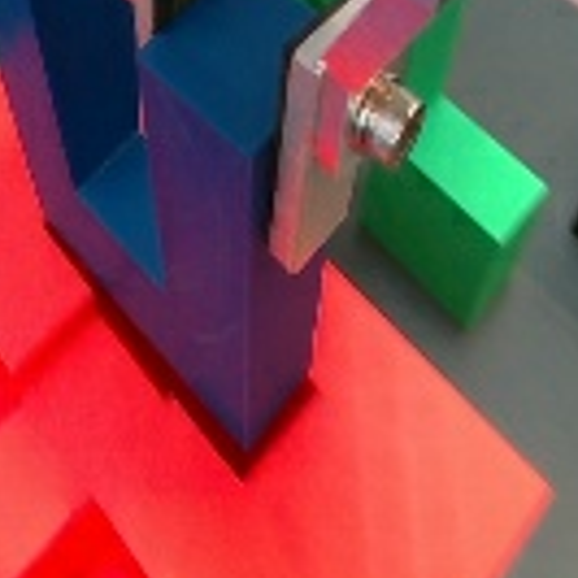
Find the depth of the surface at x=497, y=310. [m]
0.299 m
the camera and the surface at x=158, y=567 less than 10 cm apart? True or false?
false
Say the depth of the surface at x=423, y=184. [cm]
27.3 cm
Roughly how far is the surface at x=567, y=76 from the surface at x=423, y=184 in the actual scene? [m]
0.135 m
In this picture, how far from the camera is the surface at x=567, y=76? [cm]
36.3 cm
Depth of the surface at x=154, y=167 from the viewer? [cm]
15.1 cm
